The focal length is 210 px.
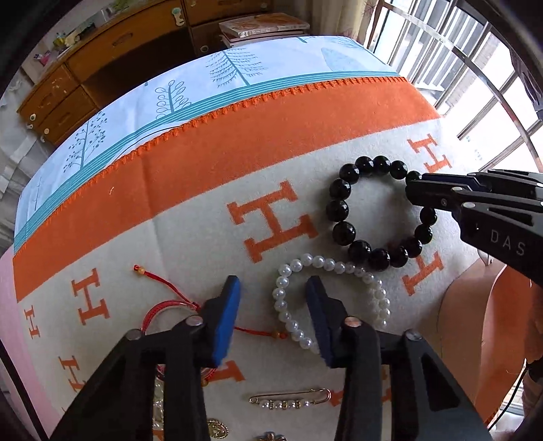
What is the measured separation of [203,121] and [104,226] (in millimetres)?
126

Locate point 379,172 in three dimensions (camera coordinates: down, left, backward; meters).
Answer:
(-0.044, -0.084, -0.140)

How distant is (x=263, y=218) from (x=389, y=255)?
8.7 cm

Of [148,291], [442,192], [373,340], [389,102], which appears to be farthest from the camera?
[389,102]

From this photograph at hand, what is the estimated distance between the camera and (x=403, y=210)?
0.137 m

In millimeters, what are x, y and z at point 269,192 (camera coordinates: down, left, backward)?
(-25, 0, -141)

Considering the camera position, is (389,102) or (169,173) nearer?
(169,173)

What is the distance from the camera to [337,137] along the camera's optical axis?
15.3 cm

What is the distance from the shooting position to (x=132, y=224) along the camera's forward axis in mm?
137

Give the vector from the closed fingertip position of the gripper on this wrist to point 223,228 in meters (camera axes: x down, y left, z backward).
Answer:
(-0.036, 0.031, -0.005)

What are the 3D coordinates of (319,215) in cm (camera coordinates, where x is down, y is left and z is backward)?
(-1.0, -3.3, -13.7)

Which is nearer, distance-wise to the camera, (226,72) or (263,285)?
(263,285)

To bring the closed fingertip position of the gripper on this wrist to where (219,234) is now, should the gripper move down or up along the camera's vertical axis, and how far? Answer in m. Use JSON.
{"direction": "up", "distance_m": 0.032}

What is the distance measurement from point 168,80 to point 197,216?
19.5cm

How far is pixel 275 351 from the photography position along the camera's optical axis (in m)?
0.116

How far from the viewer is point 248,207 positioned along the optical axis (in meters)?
0.139

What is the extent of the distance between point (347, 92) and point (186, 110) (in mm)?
161

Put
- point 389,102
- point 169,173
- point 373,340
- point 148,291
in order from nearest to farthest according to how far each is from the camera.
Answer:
point 373,340, point 148,291, point 169,173, point 389,102

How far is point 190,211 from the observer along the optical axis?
0.138 metres

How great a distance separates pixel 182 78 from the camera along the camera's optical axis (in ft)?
0.600

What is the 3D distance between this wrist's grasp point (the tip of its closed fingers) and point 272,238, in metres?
0.029

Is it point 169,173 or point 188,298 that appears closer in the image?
point 188,298

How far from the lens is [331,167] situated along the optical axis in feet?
0.479

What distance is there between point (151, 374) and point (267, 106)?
20.2 centimetres

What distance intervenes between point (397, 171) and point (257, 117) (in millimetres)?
123

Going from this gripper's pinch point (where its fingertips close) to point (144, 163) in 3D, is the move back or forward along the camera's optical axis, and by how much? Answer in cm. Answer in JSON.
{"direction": "forward", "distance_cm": 2.0}

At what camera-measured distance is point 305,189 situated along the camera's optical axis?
141mm
